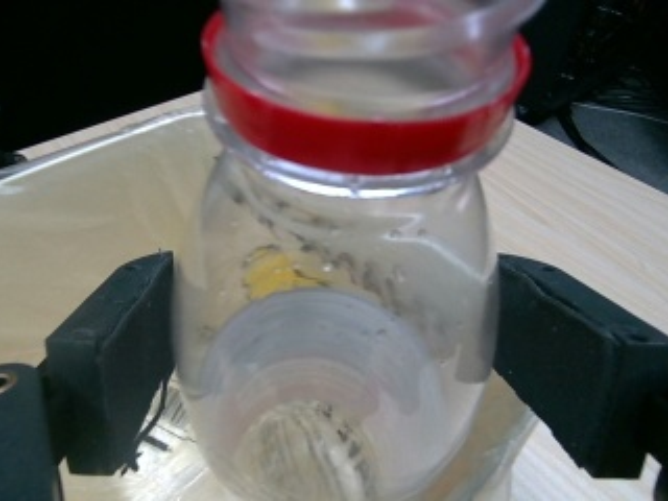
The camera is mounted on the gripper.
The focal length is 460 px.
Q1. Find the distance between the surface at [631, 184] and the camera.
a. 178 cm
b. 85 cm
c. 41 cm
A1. c.

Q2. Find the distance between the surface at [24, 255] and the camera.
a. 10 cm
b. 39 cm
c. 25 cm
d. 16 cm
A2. d.

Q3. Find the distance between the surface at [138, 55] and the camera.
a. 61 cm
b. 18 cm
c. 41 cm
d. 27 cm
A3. a.

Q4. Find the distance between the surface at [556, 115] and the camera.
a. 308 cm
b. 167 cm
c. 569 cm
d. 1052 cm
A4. b.

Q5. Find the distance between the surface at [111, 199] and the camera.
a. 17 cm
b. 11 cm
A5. a.

